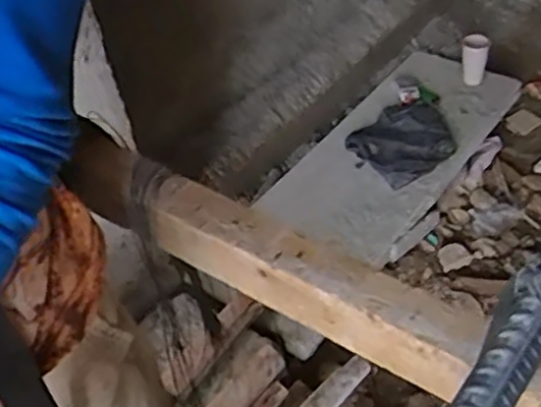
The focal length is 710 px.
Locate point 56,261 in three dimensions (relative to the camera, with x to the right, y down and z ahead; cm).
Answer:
(-12.2, 3.3, 41.9)

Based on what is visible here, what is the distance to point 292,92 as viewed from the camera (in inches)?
75.35

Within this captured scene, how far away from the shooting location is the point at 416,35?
226.5cm

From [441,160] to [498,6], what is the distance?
107.9 cm

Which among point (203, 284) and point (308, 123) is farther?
point (308, 123)

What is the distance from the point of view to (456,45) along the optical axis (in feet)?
7.048

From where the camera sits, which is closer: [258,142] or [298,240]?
[298,240]

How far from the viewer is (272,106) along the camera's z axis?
185.8cm

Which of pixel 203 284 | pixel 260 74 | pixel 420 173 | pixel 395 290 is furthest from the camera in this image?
pixel 260 74

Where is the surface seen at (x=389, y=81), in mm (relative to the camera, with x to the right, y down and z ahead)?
(344, -354, 2016)

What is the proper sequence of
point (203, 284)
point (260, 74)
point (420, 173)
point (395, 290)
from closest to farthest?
point (395, 290) → point (203, 284) → point (420, 173) → point (260, 74)

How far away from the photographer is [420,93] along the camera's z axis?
6.205ft

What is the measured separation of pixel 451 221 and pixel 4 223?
1.511 meters

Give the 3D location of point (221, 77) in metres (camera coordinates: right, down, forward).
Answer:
(-0.119, -0.312, 1.756)

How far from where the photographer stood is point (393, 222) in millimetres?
1630

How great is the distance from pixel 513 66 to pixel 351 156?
77.5 cm

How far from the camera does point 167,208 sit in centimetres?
51.2

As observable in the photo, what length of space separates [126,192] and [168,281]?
997 mm

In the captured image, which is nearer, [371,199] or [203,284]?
[203,284]

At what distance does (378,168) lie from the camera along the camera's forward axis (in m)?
1.713

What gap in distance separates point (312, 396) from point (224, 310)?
0.240 meters

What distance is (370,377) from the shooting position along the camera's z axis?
55.84 inches

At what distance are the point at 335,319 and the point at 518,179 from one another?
4.813ft
